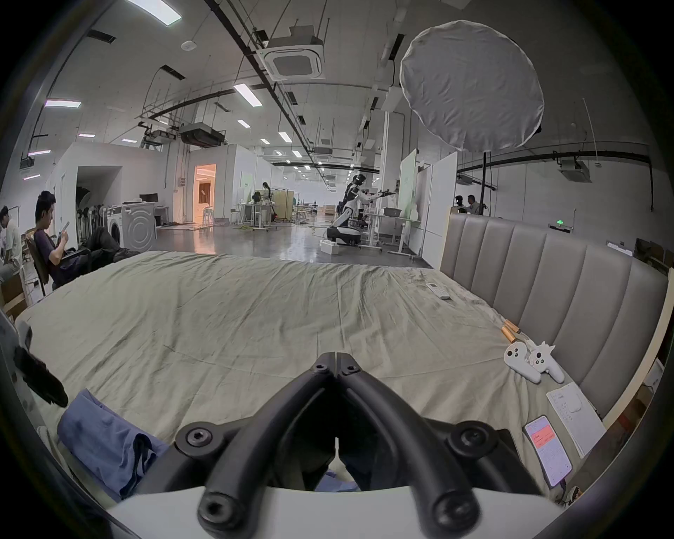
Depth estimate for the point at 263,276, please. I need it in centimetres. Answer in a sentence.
From where the picture was taken, the point at 263,276 is about 78.1 centimetres away.
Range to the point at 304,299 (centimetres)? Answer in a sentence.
Relative to the camera, the point at 304,299 sits at a depth of 62.4 centimetres.
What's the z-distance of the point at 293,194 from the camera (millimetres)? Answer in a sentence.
From the lens, the point at 293,194 is about 6709 millimetres away.
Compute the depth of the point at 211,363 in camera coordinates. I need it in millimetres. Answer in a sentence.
The distance from the camera to the point at 211,363 is 313 millimetres.
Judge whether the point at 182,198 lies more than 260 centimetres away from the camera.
yes
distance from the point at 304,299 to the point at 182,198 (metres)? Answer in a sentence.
The distance from the point at 304,299 to the point at 182,198 is 8.034 metres.
